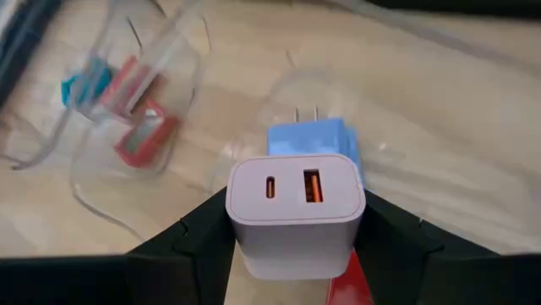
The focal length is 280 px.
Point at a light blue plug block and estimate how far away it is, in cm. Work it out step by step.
Position in the image: (318, 136)
Opposite edges: (270, 127), (358, 152)
Size in pixels = √((358 - 270)² + (152 - 127)²) = 91 px
True size ≈ 5.6 cm
Distance from the camera = focal length × true size / size in pixels = 280 × 5.6 / 91 = 17.2 cm
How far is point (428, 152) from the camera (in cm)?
18.8
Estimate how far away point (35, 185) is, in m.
0.337
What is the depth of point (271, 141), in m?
0.170
